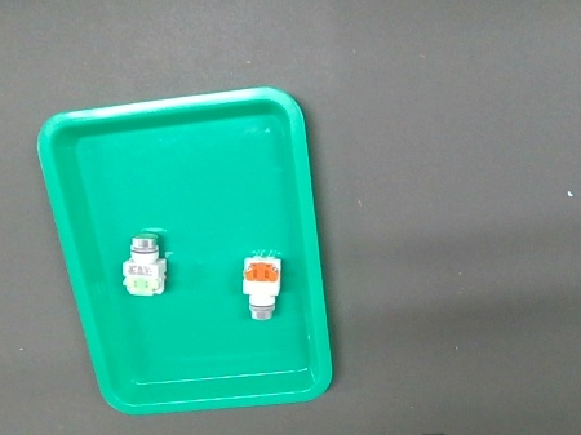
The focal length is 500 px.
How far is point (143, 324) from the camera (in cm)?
57.4
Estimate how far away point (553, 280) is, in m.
0.54
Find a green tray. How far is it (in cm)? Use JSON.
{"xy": [207, 171], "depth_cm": 52.0}
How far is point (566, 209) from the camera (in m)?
0.52
